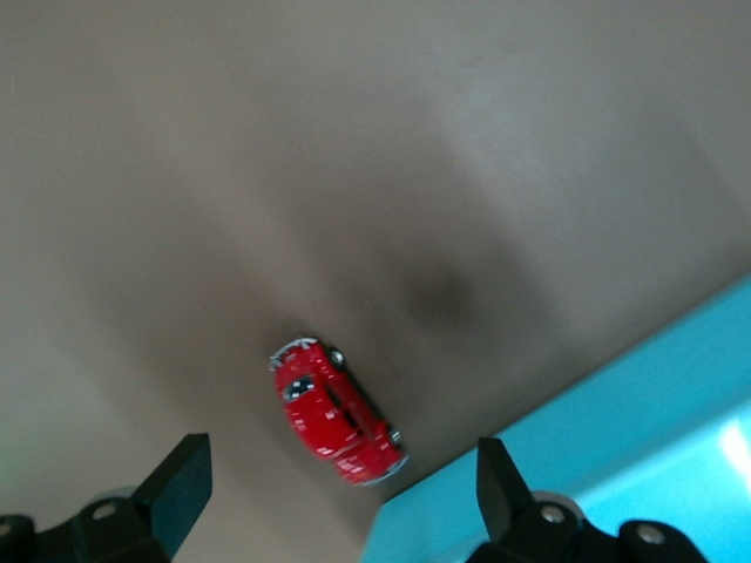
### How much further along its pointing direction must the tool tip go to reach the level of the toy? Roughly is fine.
Roughly 112 mm.

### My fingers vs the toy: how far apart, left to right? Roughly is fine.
Left: 15 mm.

